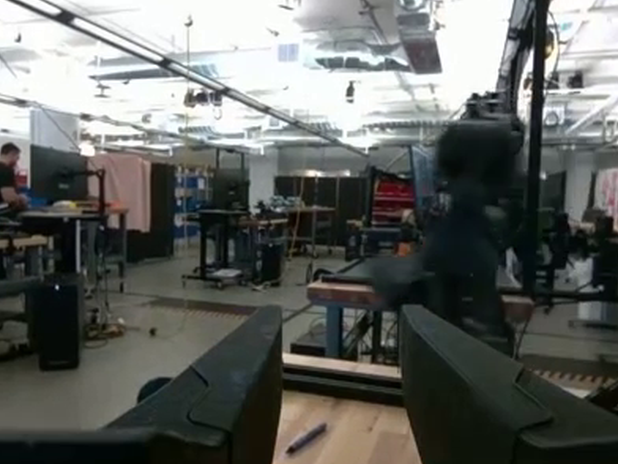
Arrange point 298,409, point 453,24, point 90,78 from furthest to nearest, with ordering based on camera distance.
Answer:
point 90,78 > point 453,24 > point 298,409

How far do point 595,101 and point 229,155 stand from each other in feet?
13.085

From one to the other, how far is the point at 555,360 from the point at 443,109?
3.074 m

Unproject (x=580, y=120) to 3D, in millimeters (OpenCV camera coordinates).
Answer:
(2781, -1136, 5276)

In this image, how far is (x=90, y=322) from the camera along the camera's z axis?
4.160 m

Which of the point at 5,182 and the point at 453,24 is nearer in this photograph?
the point at 5,182

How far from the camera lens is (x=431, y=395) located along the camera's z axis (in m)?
0.086

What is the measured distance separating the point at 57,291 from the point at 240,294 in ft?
8.132

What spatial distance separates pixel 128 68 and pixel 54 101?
87.0cm

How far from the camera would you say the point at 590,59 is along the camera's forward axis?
5223 millimetres

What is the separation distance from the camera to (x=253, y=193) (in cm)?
608.0

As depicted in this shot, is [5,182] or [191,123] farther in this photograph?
[191,123]

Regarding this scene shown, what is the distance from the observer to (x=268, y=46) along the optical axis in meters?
5.517

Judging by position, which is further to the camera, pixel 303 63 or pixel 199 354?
pixel 303 63

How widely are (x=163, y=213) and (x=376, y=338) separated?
4.035 m

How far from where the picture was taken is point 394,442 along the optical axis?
65.1 centimetres

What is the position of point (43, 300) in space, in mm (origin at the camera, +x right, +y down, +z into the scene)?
(-1817, 469, 3432)

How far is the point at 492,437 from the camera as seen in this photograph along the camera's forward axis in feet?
0.216

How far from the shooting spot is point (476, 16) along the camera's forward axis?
4588 millimetres

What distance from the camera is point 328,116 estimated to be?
19.167 feet

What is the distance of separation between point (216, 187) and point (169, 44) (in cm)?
164.3

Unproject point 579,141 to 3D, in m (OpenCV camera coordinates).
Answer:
(2.780, -0.931, 5.304)

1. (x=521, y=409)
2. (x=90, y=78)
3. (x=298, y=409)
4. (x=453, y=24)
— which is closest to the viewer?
(x=521, y=409)
